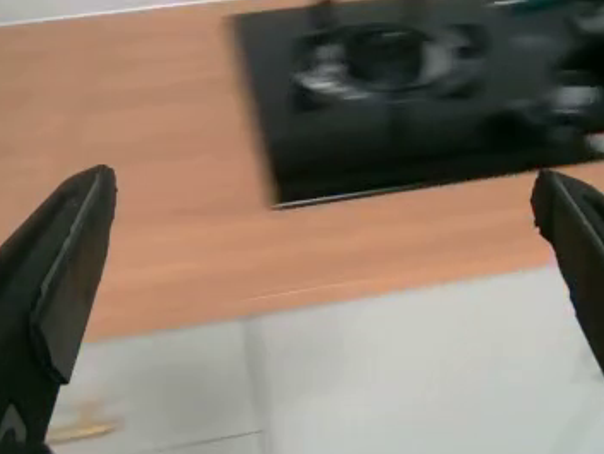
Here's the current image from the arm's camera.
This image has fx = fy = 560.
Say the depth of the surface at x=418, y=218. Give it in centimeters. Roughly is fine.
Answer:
49cm
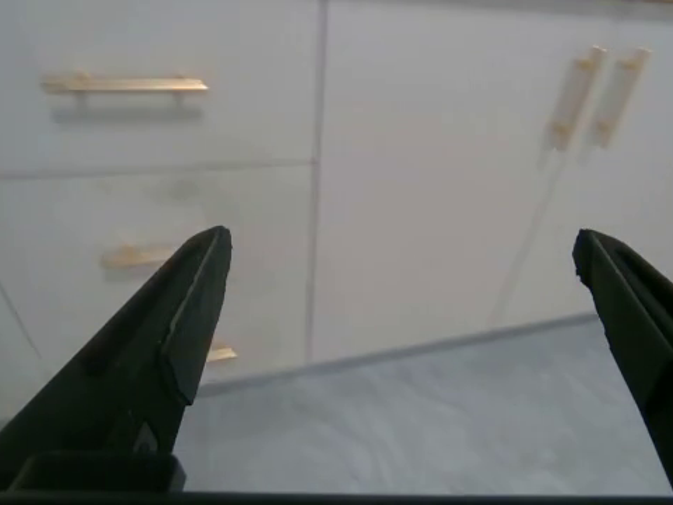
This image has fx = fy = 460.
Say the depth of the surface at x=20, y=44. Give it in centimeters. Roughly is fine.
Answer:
45cm
